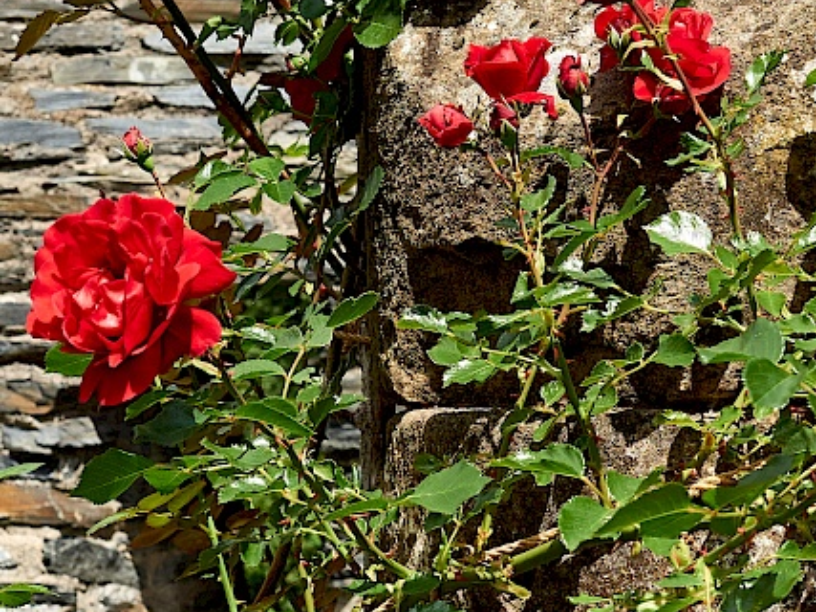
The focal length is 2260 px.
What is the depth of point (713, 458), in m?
0.92
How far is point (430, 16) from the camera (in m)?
1.03
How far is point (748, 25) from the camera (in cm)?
96.6
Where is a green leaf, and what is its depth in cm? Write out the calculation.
Position in the image: (656, 515)
Edges: (599, 528), (704, 507)
Size in pixels = √((704 - 599)² + (528 - 507)²) = 107 px
True size ≈ 3.8 cm
Depth = focal length × true size / size in pixels = 2260 × 3.8 / 107 = 80.3 cm
